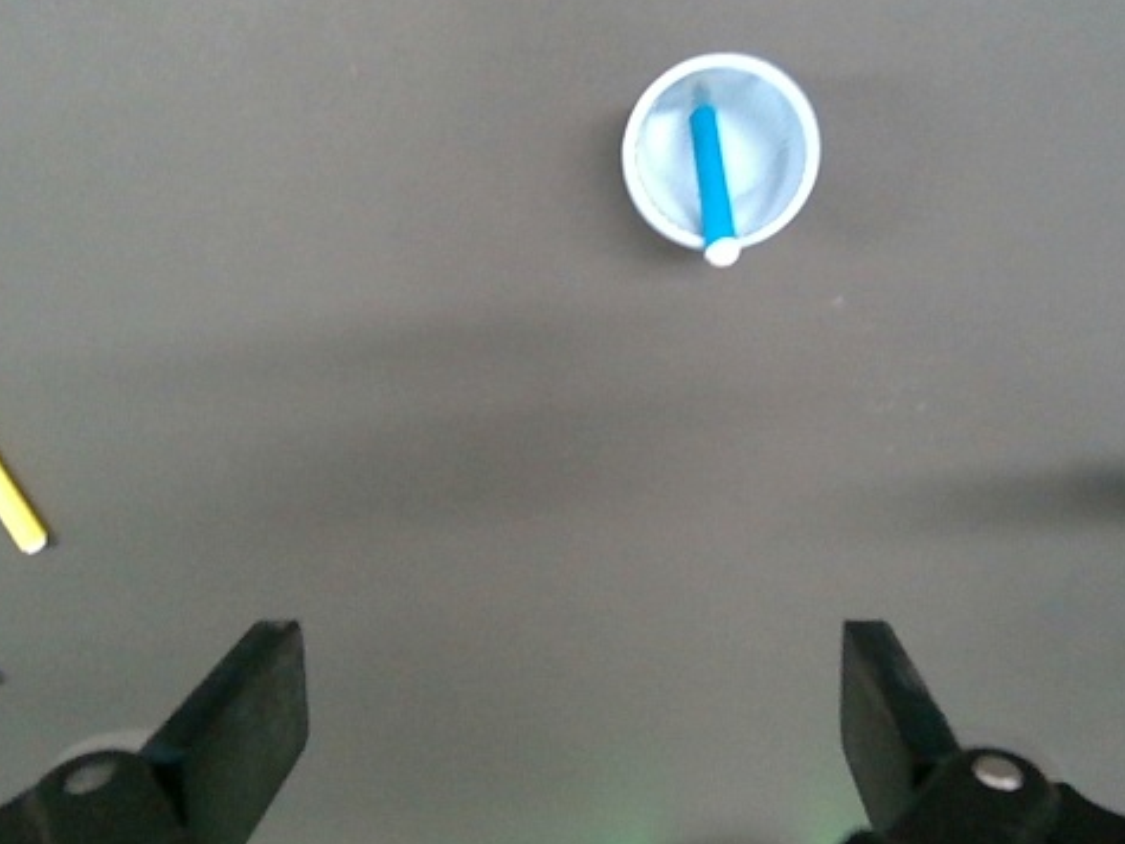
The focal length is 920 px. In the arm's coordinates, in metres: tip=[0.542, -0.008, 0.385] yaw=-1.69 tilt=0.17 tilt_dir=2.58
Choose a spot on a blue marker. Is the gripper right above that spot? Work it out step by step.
Blue marker: pixel (711, 181)
Going straight down, the gripper lands at: (638, 256)
Offset right in the picture ≈ 0.039 m
Offset up in the picture ≈ 0.054 m
Picture right, in the arm's axes = (cos(yaw), sin(yaw)) = (cos(-1.69), sin(-1.69)) = (-0.119, -0.993)
Picture up, in the arm's axes = (-sin(yaw), cos(yaw)) = (0.993, -0.119)
Move = offset right × picture right + offset up × picture up = 0.039 × (-0.119, -0.993) + 0.054 × (0.993, -0.119) = (0.049, -0.045) m
Target = tip + move = (0.542, -0.008) + (0.049, -0.045) = (0.591, -0.053) m
Distance to move = √(0.049² + (-0.045)²) = 0.067 m
Lined up (within 0.02 m)? 0.067 ≥ 0.02, so no
